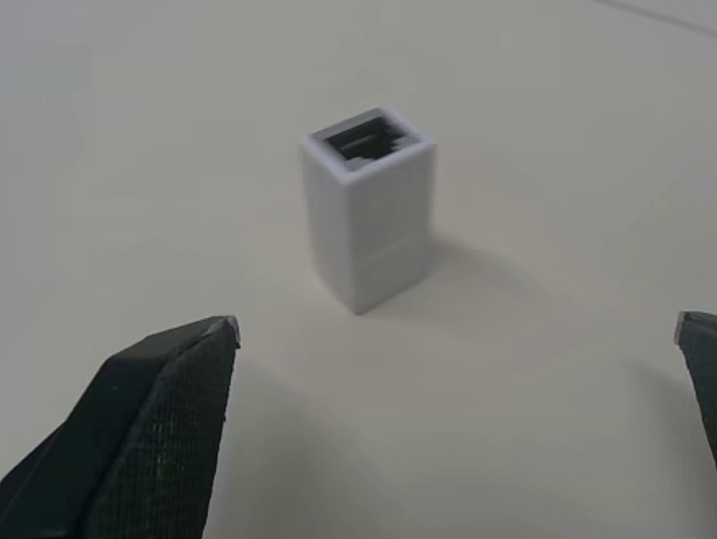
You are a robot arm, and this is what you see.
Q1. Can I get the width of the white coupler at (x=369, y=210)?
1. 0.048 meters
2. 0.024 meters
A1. 2

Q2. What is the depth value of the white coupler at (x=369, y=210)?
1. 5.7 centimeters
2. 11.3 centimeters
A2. 2

